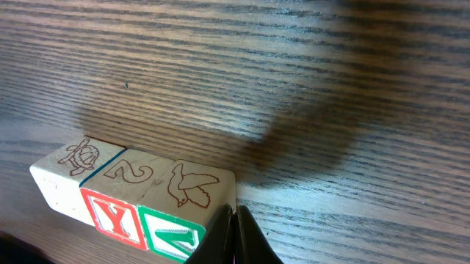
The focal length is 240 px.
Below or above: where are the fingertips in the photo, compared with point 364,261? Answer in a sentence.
In the photo, the fingertips are above point 364,261.
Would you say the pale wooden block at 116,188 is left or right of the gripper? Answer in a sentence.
With the gripper as reference, the pale wooden block at 116,188 sits to the left.
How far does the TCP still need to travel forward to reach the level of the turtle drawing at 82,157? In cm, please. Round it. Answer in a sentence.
Along the tool axis, the turtle drawing at 82,157 sits beyond the tool tip by 3cm.
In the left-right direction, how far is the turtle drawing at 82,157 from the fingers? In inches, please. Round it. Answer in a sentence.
The lateral offset of the turtle drawing at 82,157 from the gripper fingertips is 3in left.
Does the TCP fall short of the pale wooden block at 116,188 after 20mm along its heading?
no
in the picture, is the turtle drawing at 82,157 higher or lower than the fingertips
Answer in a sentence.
In the picture, the turtle drawing at 82,157 appears higher than the fingertips.
